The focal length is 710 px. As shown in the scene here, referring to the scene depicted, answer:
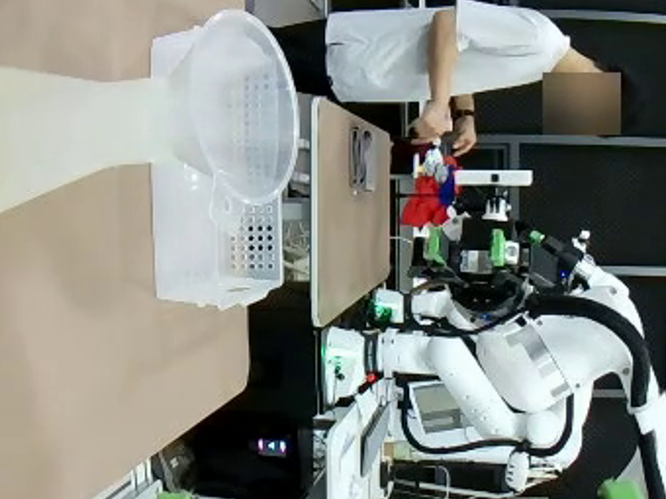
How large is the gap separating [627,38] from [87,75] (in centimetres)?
458.6

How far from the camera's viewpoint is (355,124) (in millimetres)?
2215

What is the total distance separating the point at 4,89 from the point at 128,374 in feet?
1.045

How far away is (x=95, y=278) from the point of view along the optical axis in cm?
59.9

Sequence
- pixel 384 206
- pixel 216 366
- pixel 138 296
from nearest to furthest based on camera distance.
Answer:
pixel 138 296
pixel 216 366
pixel 384 206

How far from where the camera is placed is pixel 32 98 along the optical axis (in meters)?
0.426

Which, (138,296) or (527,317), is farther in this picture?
(527,317)

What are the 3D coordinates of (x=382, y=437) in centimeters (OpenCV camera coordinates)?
(17.7, 68.4, 251.4)

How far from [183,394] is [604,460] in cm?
438.9

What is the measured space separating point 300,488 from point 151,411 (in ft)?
7.428

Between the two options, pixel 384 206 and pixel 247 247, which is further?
pixel 384 206

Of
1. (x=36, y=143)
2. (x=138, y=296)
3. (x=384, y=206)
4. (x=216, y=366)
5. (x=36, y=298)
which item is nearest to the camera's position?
(x=36, y=143)

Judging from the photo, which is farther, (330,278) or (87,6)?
(330,278)

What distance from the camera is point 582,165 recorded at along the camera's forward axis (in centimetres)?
451.0

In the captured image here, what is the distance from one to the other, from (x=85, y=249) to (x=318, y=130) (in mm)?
1312

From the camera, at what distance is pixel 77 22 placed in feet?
1.826

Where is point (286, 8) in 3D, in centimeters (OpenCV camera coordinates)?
(-29.1, -143.8, 407.2)

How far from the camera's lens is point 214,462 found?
9.202ft

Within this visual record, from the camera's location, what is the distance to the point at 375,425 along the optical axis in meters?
2.370

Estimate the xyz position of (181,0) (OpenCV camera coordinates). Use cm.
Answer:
(-17.2, -27.9, 75.1)

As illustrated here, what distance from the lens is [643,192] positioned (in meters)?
4.419

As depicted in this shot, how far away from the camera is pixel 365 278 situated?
2.421 meters

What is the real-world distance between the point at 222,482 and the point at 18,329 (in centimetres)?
239.6
